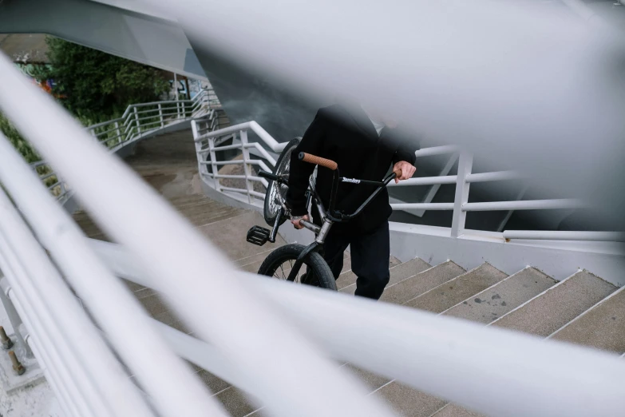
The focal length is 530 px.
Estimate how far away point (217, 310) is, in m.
1.339
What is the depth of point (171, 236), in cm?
140.6
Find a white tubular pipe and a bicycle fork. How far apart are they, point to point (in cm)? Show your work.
White tubular pipe: at (523, 204), depth ≈ 383.2 cm
Bicycle fork: at (302, 259), depth ≈ 340.6 cm
Offset across the image ≈ 161.4 cm
Depth offset = 383.2 − 340.6 = 42.6 cm
Distance = √(offset across the image² + depth offset²) = √(161.4² + 42.6²) = 166.9 cm
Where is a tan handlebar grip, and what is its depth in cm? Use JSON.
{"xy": [318, 160], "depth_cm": 295.4}
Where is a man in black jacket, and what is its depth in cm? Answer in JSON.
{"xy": [354, 160], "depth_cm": 339.0}
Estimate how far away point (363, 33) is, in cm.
129.5
